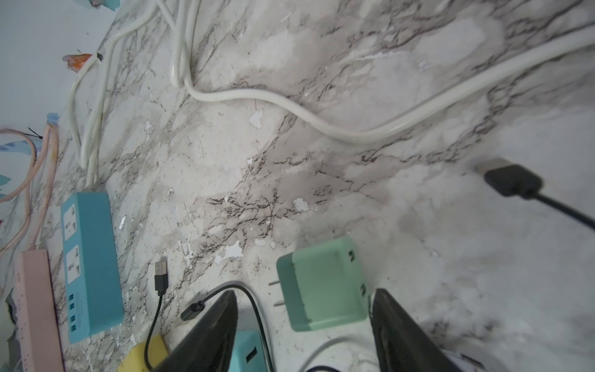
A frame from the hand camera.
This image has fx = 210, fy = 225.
(1) Who is nearer to the camera, the spot at pixel (212, 182) or the green charger located at (322, 283)?
Solution: the green charger located at (322, 283)
(2) What's the camera depth reading for the spot at pixel (128, 270)?
Solution: 24.7 centimeters
(3) what depth is the spot at pixel (497, 192) at
Solution: 10.5 centimeters
(4) How far apart are the spot at pixel (196, 360) and the green charger located at (322, 283) in real space, point to point?
Solution: 6.3 centimeters
(5) how far apart the spot at pixel (260, 359) and the spot at pixel (128, 270)
Solution: 20.2 centimeters
(6) Length of the straight line joining the spot at pixel (212, 182) and the spot at pixel (539, 202)?
Solution: 21.8 centimeters
